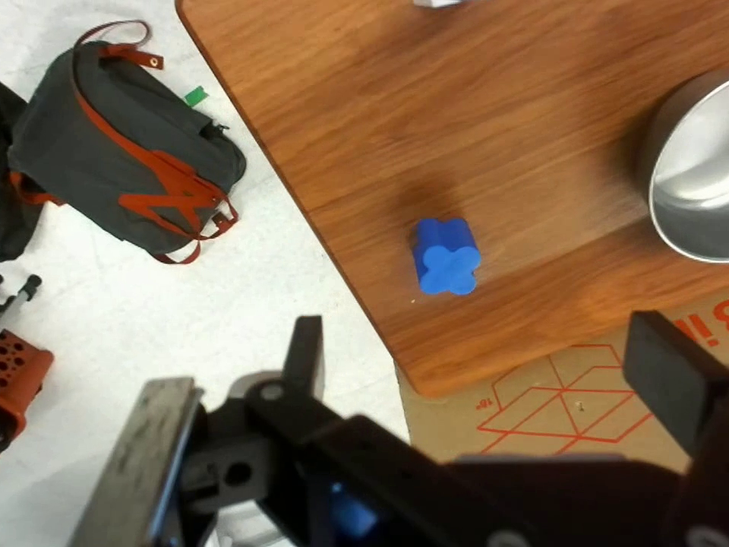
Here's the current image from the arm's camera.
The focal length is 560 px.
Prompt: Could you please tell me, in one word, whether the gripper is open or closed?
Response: Open

Prompt: For this image, determine the depth of the wood-grained tabletop near (559, 113). (in meters)
Response: 0.34 meters

Prompt: Which one is more in the foreground, the spot at (321, 264) or the spot at (291, 161)?
Response: the spot at (291, 161)

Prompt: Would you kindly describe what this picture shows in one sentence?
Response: A robot gripper is seen above a wooden surface holding a blue flower-shaped block and a metal container, with a dark backpack with reddish-brown straps on the pale floor and printed cardboard nearby.

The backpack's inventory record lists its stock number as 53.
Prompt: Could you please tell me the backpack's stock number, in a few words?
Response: Stock number 53

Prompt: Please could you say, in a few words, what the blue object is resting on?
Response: The wooden surface

Prompt: How far off is the spot at (72, 442) from whoever took this picture (meters)?
Response: 1.49 meters

Prompt: What's the camera-distance offset of the spot at (329, 358) beyond the blue block near (448, 258) (meters)?
Response: 1.03 meters

